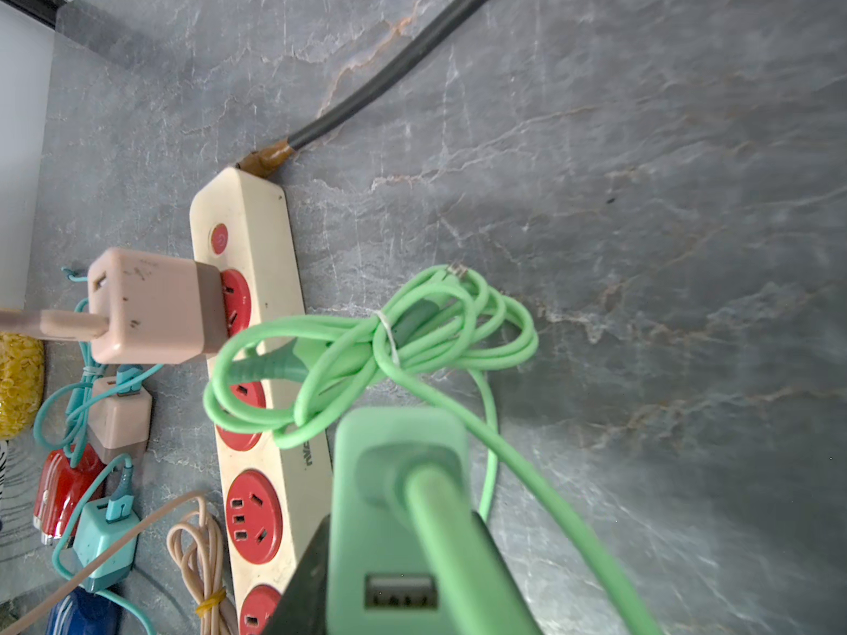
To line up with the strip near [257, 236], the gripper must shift left.
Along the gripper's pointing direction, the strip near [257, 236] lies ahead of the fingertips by 11.4 cm.
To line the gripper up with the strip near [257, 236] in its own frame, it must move 4.4 cm up.
